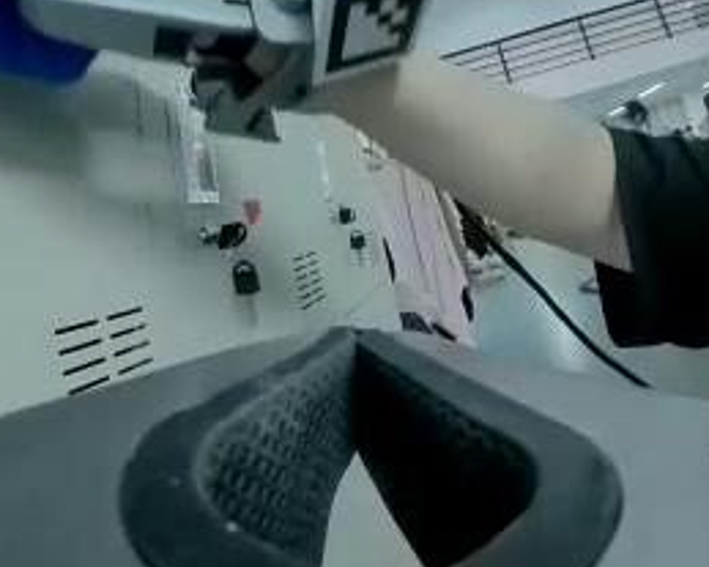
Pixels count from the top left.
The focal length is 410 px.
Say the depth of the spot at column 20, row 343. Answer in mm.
Depth: 181 mm.
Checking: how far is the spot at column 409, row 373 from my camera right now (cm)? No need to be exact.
Looks like 10 cm.
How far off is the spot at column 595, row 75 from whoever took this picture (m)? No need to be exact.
That's 5.21 m.
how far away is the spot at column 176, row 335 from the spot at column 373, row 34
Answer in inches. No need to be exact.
About 9 in apart.
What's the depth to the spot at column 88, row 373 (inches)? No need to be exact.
Looks like 9 in.
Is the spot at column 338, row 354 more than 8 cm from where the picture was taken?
yes
